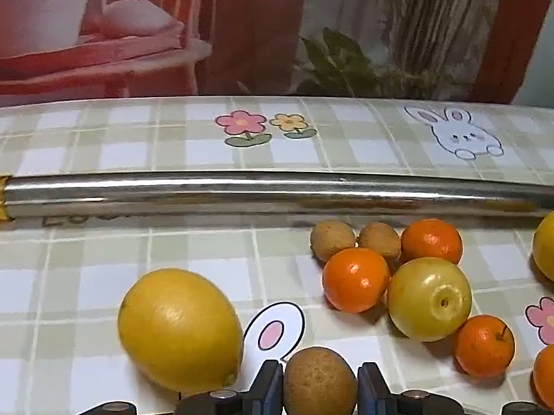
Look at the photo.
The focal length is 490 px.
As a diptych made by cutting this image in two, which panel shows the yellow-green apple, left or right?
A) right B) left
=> A) right
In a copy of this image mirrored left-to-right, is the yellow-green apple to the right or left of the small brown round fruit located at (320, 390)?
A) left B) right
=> A) left
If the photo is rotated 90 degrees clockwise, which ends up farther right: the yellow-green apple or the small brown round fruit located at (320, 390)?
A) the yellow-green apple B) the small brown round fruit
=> A) the yellow-green apple
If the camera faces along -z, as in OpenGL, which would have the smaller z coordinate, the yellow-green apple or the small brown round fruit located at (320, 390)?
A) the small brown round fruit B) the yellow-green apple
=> B) the yellow-green apple
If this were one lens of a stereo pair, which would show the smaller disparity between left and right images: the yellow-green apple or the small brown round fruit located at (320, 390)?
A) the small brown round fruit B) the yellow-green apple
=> B) the yellow-green apple
